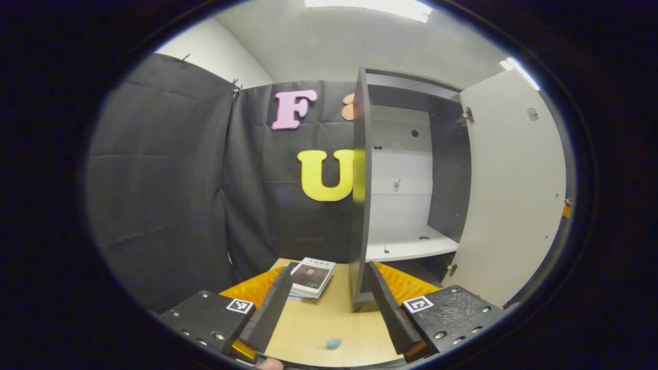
Estimate the distance that separates the spot at pixel (438, 173) and the pale shelf at (411, 249). I need it in centimeters. 41.0
distance from camera to the booklet at (311, 277)? I need it in centimeters. 61.8
i need the depth for the pale shelf at (411, 249)
I need it in centimeters. 46.4
